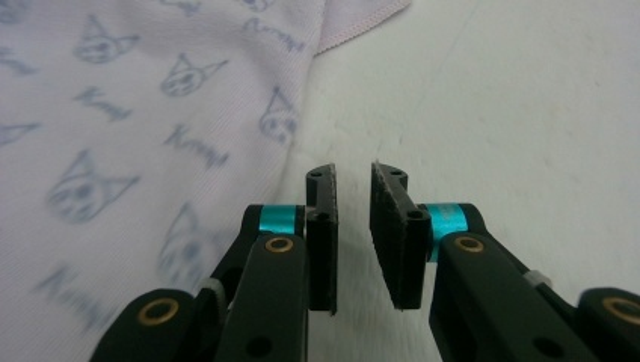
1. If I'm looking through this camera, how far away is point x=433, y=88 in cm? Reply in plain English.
Estimated at 15 centimetres.
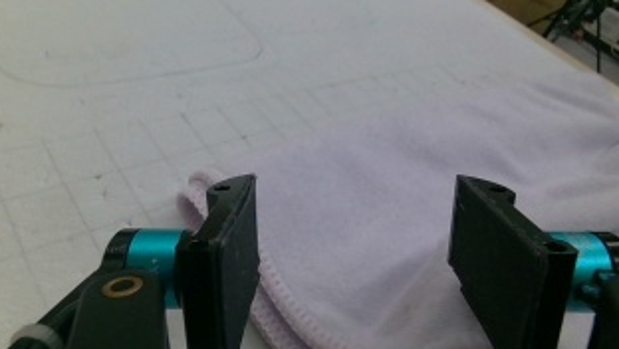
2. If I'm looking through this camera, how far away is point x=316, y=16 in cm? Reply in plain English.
Estimated at 33 centimetres.
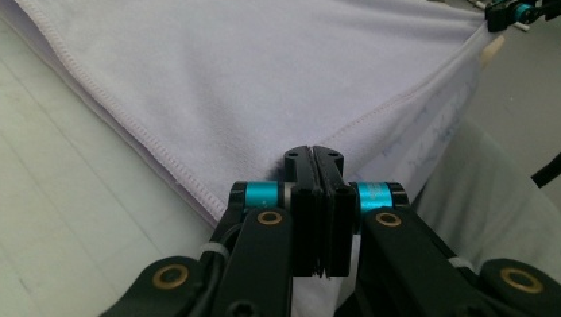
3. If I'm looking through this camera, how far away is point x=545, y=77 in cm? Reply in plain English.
Estimated at 203 centimetres.
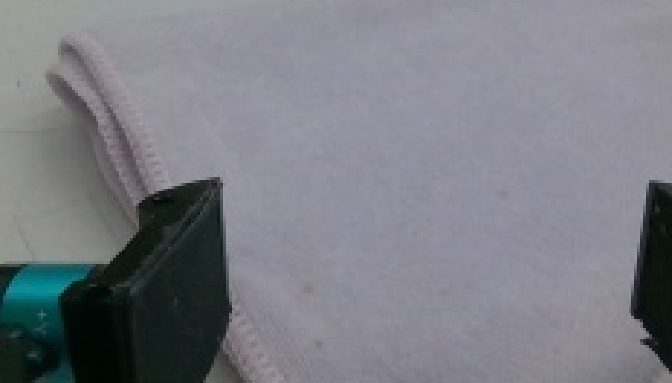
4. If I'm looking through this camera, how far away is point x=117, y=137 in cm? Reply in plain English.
Estimated at 18 centimetres.
